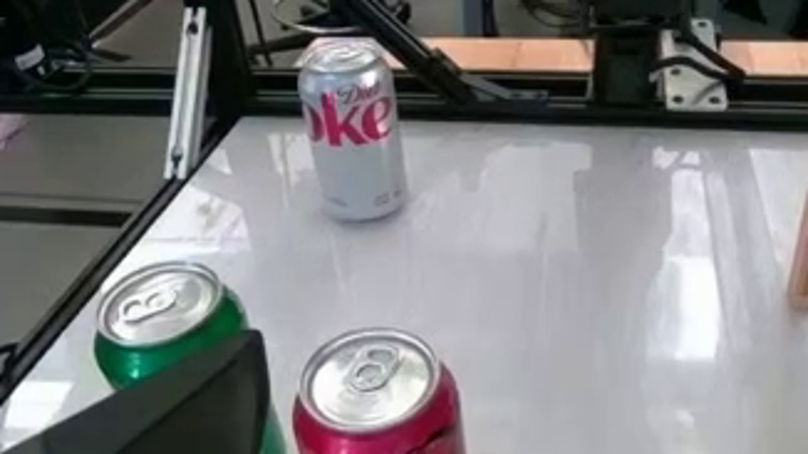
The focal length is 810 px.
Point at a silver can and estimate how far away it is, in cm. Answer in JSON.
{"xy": [345, 78], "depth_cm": 54.5}
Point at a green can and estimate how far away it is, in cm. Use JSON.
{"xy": [169, 313], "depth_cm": 34.6}
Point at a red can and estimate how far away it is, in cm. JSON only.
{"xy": [380, 437], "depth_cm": 29.0}
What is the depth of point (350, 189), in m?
0.592
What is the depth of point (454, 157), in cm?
68.8
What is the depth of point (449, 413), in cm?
30.5
